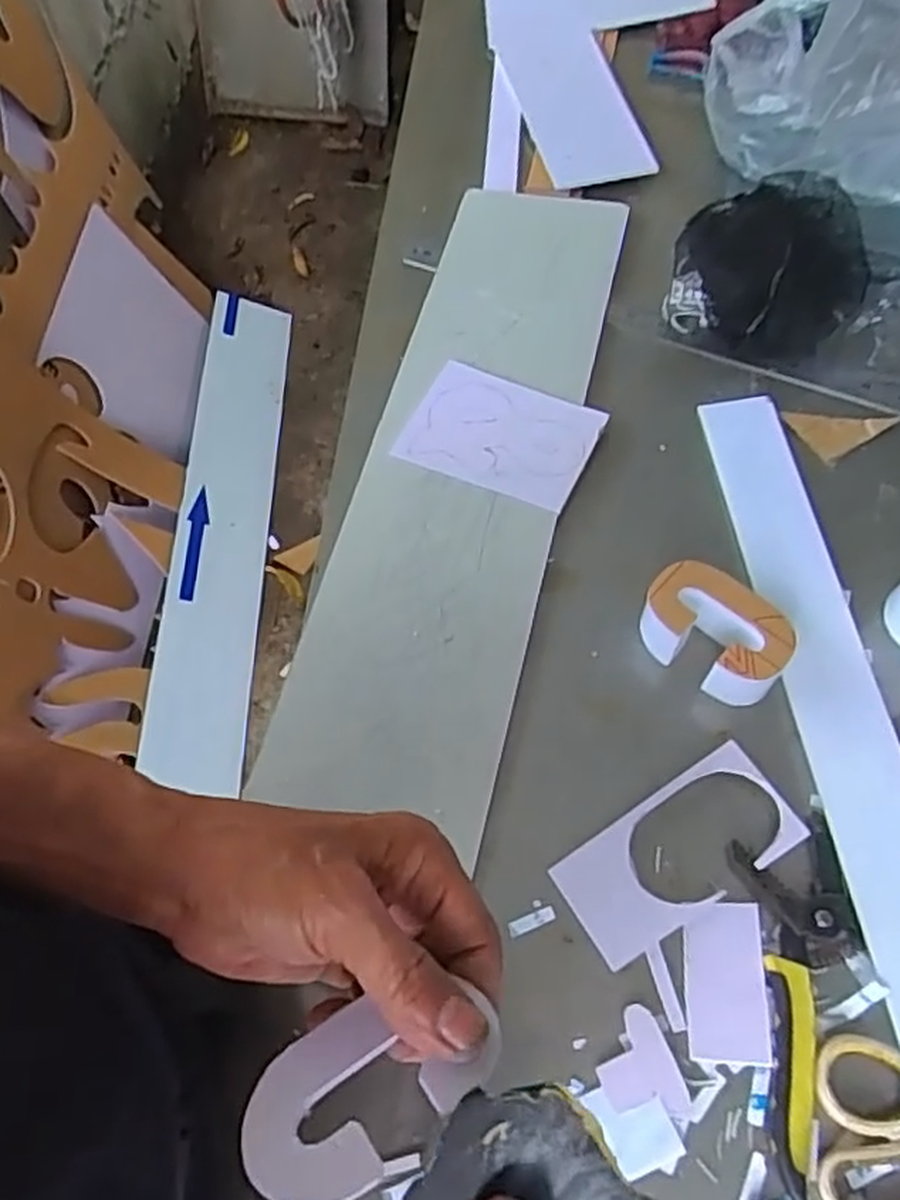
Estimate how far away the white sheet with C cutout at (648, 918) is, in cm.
44.6
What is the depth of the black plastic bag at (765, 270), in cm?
61.3
